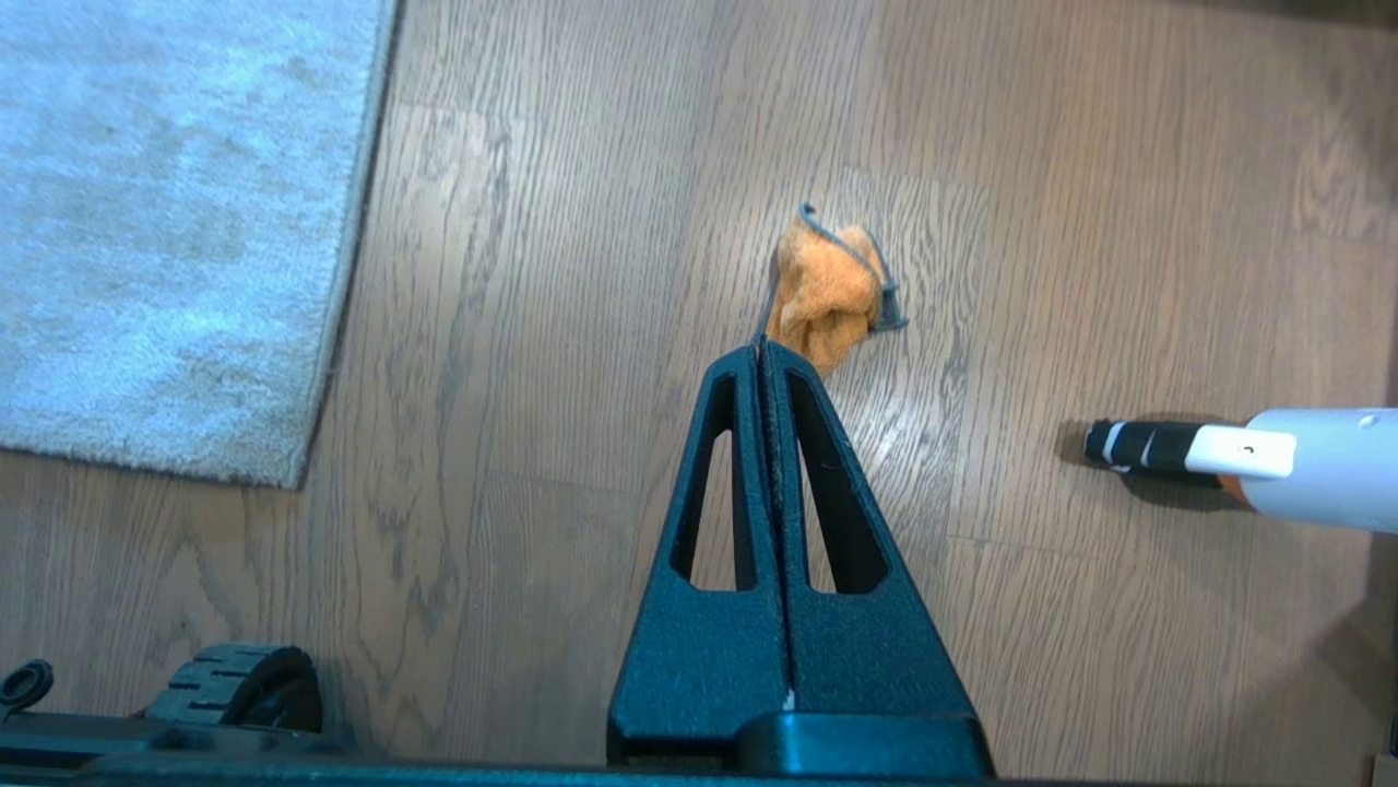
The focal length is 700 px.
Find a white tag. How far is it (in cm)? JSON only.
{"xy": [1230, 449], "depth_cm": 44.9}
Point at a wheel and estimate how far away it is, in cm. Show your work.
Pixel: (245, 686)
Opposite edges: (171, 679), (318, 690)
Size in pixels = sqrt((318 - 171)^2 + (690 - 679)^2) = 147 px
Actual size ≈ 10.0 cm
Distance = focal length * actual size / size in pixels = 700 * 10.0 / 147 = 47.6 cm
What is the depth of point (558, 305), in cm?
58.6
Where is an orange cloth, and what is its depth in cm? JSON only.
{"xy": [822, 315], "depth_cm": 49.6}
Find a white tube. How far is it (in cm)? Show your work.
Pixel: (1337, 490)
Opposite edges: (1318, 409), (1318, 521)
Size in pixels = 521 - 409 = 112 px
Actual size ≈ 7.2 cm
Distance = focal length * actual size / size in pixels = 700 * 7.2 / 112 = 45.0 cm
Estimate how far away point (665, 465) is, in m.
0.575
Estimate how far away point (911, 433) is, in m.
0.574
